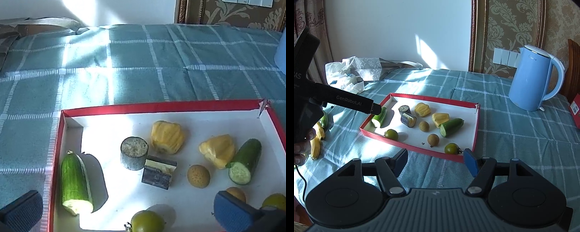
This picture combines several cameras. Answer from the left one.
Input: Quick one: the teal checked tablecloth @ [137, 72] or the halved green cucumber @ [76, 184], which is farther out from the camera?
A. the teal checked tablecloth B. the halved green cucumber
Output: A
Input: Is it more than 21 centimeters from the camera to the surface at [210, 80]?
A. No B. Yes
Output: B
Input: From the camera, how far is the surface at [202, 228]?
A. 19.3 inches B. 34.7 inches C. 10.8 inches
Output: C
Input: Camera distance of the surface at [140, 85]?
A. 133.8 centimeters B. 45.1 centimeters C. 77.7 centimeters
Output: B
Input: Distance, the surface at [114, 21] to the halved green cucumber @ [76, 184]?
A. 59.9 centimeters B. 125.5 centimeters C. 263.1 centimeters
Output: A
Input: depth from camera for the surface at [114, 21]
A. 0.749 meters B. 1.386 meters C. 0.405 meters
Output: A
